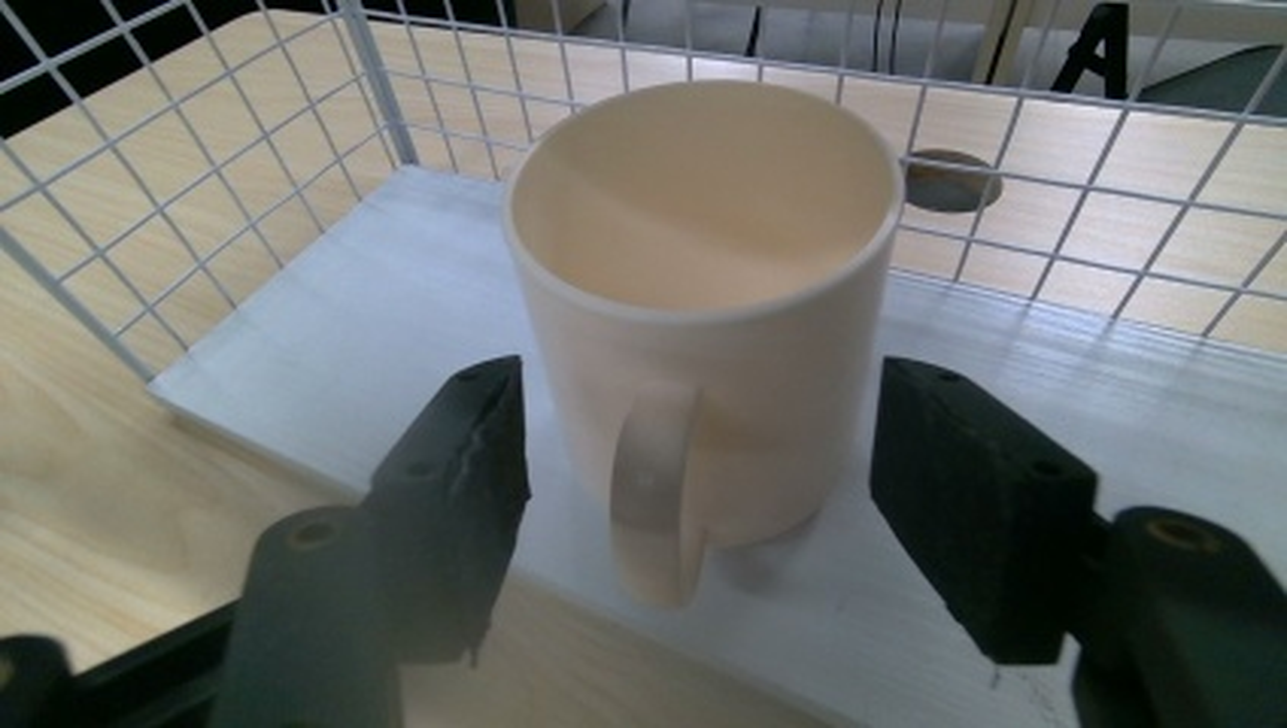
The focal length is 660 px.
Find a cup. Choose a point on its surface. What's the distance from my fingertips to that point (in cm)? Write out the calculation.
Where the fingertips would meet: at (694, 401), depth ≈ 11.2 cm
Cup: at (702, 198), depth ≈ 17.5 cm
Ahead = object depth − fingertip depth = 17.5 − 11.2 = 6.3 cm
Right of the fingertips ≈ 0.7 cm
Down from the fingertips ≈ -5.0 cm
Straight-line distance = √(ahead² + right² + down²) = √(6.3² + 0.7² + (-5.0)²) = 8.1 cm
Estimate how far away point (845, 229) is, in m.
0.156
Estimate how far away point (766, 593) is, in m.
0.168
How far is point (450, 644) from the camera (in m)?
0.075
